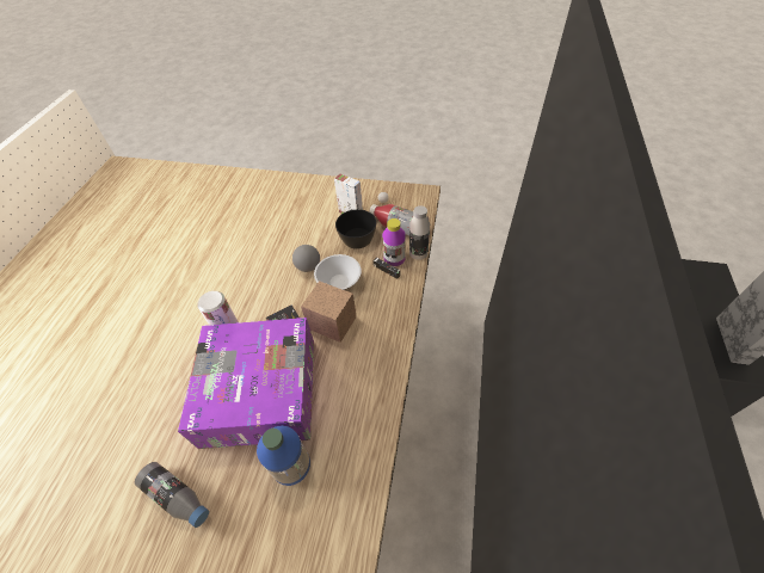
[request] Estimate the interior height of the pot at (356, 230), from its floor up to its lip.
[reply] About 5.2 cm
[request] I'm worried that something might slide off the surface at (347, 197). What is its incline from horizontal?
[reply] About 90 degrees
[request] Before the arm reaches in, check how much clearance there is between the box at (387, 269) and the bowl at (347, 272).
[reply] About 4.4 cm
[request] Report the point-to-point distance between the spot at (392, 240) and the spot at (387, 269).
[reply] About 7.6 cm
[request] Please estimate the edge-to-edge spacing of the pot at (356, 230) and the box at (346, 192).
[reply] About 1.4 cm
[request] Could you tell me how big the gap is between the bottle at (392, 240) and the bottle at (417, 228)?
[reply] About 1.3 cm
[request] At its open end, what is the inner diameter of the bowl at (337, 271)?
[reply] About 10.1 cm
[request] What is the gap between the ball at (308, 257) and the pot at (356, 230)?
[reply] About 6.8 cm
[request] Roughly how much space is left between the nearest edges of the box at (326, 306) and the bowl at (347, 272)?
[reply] About 1.6 cm
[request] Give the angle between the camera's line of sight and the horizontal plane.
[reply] About 52 degrees
